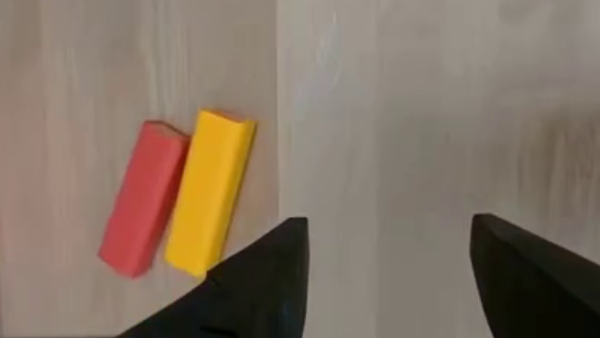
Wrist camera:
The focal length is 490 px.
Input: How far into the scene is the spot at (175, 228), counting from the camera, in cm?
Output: 23.1 cm
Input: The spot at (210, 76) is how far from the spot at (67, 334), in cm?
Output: 17.4 cm
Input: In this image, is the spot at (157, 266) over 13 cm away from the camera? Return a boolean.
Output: True
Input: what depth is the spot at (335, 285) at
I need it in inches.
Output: 8.5 in
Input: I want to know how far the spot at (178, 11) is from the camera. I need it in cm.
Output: 23.4 cm
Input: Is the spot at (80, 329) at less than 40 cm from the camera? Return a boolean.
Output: True
